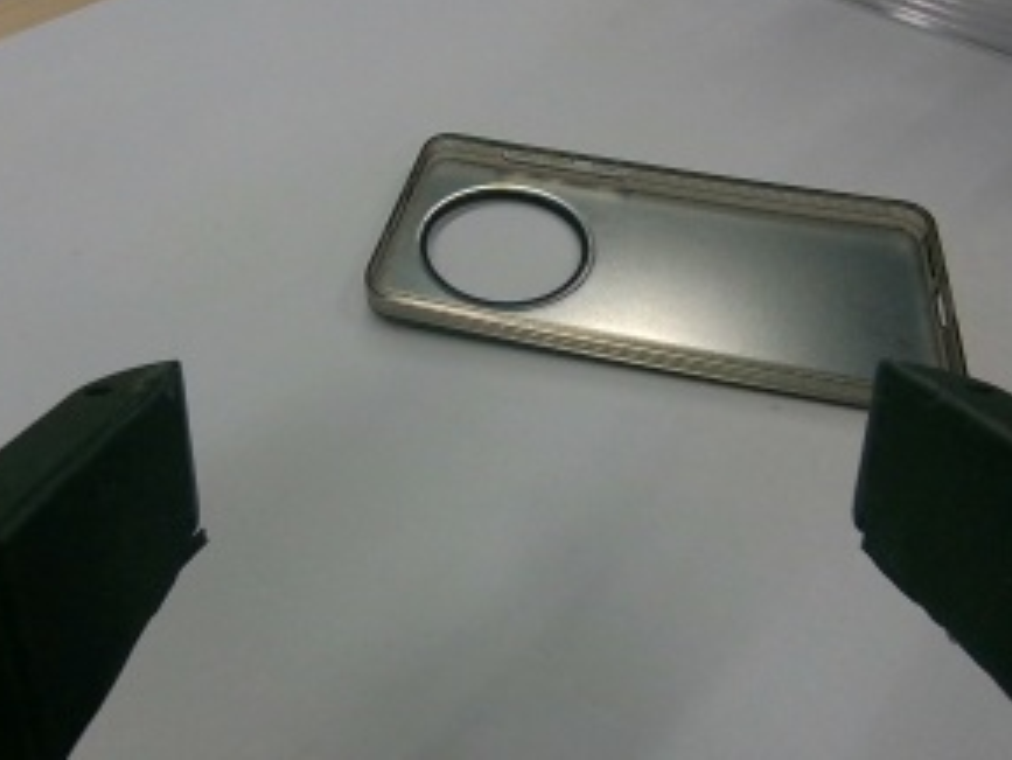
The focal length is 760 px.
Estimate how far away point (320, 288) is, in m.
0.234
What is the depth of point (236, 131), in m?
0.289
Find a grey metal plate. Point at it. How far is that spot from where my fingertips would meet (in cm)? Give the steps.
Where the fingertips would meet: at (534, 383), depth ≈ 11.2 cm
Grey metal plate: at (758, 285), depth ≈ 23.2 cm
Forward = object depth - fingertip depth = 23.2 - 11.2 = 12.0 cm
Right of the fingertips ≈ 8.0 cm
Down from the fingertips ≈ -2.3 cm
Total distance = sqrt(forward^2 + right^2 + down^2) = sqrt(12.0^2 + 8.0^2 + (-2.3)^2) = 14.6 cm
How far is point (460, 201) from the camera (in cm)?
25.9
